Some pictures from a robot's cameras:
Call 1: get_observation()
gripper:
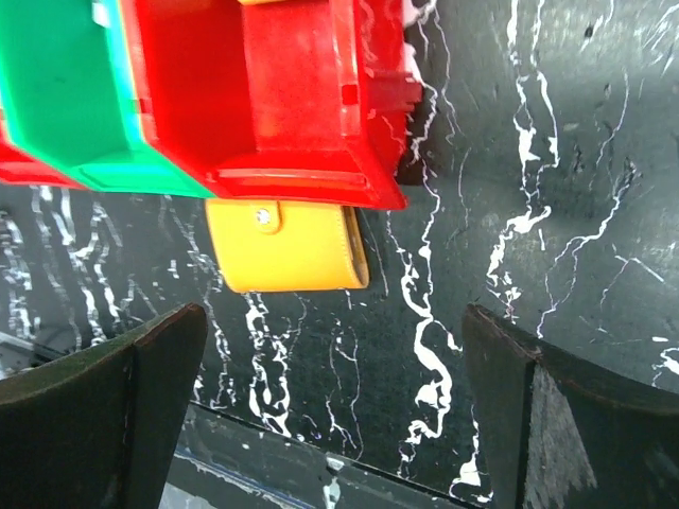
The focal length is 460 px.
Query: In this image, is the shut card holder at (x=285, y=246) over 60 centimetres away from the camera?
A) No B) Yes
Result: A
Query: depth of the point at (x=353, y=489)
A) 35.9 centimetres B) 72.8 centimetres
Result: A
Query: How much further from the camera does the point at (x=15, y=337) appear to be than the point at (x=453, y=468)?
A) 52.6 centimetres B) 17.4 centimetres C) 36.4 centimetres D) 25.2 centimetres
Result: D
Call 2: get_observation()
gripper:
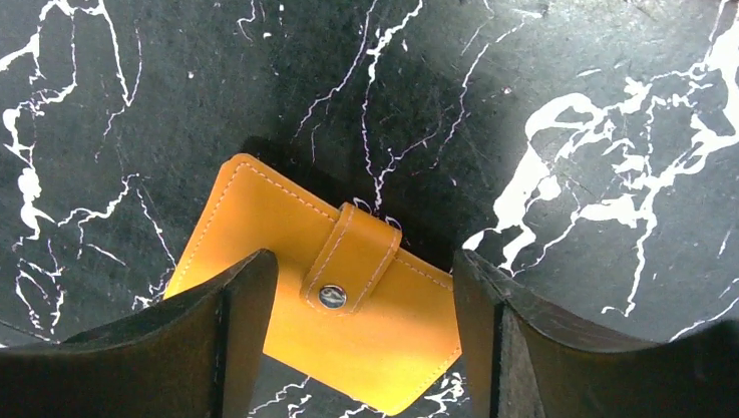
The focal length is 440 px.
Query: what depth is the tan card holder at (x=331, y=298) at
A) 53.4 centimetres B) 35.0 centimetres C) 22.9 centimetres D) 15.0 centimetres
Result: D
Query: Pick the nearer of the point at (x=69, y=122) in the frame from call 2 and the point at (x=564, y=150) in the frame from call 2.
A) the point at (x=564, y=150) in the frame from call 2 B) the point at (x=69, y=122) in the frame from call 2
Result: A
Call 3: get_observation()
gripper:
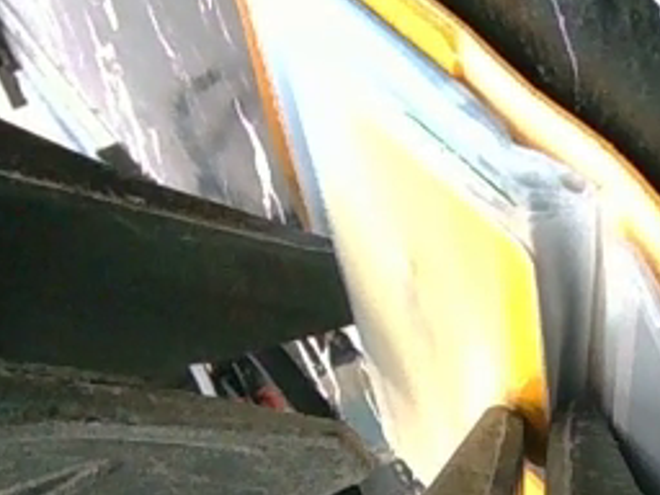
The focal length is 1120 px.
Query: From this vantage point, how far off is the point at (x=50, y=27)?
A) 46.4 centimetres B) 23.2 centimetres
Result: A
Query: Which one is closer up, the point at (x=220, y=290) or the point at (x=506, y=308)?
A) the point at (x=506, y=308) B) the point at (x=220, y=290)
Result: A
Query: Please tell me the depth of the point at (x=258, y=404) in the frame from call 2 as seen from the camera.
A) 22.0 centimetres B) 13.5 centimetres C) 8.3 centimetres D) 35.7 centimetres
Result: A
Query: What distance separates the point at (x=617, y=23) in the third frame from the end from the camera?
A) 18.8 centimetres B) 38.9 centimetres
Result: A
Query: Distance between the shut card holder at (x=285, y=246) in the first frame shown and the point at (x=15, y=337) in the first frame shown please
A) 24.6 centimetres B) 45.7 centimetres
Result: B
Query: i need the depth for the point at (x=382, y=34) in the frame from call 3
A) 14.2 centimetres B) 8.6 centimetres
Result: A
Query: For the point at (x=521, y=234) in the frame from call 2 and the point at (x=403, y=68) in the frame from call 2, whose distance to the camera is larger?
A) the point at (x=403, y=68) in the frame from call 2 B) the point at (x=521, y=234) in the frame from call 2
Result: B
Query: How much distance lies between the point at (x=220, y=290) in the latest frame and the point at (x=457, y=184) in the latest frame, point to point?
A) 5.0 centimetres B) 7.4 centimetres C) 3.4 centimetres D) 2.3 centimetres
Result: B
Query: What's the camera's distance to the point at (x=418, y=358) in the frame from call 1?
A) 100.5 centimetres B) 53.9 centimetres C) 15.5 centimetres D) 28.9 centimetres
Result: D
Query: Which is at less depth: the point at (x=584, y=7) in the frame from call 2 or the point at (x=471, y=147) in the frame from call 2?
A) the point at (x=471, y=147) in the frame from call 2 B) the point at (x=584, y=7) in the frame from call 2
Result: B
